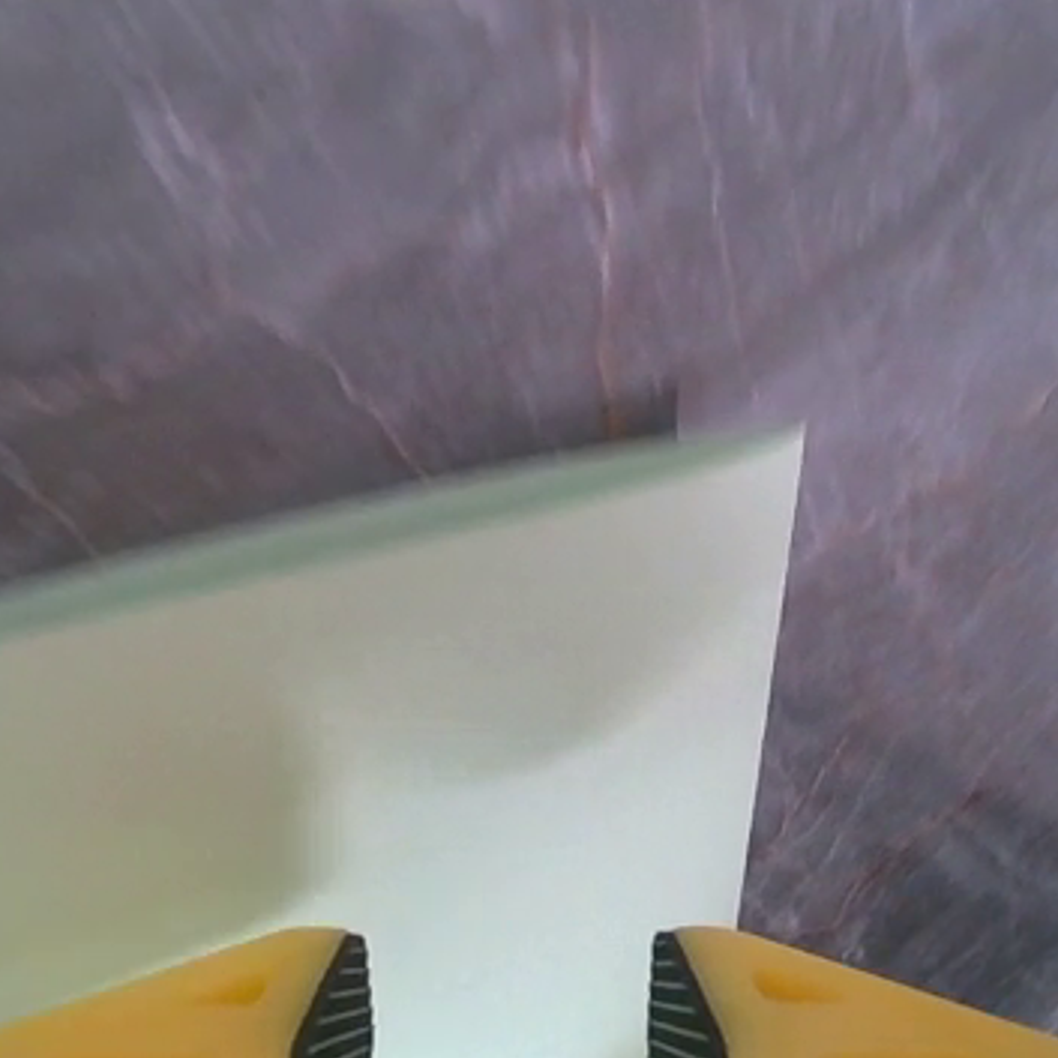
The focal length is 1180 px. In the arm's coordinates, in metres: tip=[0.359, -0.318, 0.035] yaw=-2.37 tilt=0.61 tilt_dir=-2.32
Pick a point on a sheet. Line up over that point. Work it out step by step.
Sheet: at (298, 747)
Where the gripper would land: (409, 871)
Gap right in the image ≈ -0.009 m
Gap up in the image ≈ 0.018 m
Image right, in the arm's axes = (cos(yaw), sin(yaw)) = (cos(-2.37), sin(-2.37)) = (-0.717, -0.697)
Image up, in the arm's axes = (-sin(yaw), cos(yaw)) = (0.697, -0.717)
Move = gap right × image right + gap up × image up = -0.009 × (-0.717, -0.697) + 0.018 × (0.697, -0.717) = (0.019, -0.007) m
New position = tip + move = (0.359, -0.318) + (0.019, -0.007) = (0.378, -0.325) m
Distance to move = √(0.019² + (-0.007)²) = 0.02025 m
Lined up already (within 0.02 m)? 0.02025 ≥ 0.02, so no
